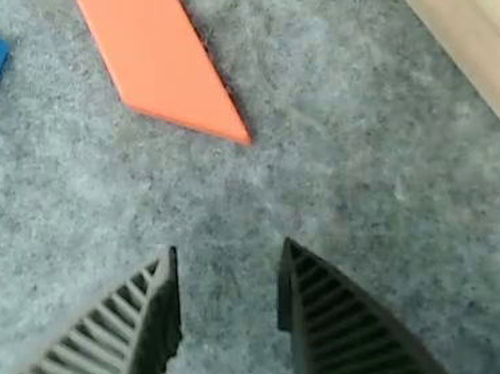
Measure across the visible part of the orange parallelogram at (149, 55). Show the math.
True size: about 2.6 cm
Opposite edges: (111, 76), (196, 31)
Apparent size = sqrt((196 - 111)^2 + (76 - 31)^2) = 96 px
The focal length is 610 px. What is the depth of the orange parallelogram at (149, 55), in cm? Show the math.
Depth = focal length * true size / apparent size = 610 * 2.6 / 96 = 16.5 cm
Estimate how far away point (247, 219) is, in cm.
16.2
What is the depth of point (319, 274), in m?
0.117
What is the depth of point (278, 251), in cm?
15.9
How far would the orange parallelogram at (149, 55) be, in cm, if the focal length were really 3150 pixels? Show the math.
Depth = focal length * true size / apparent size = 3150 * 2.6 / 96 = 85.3 cm
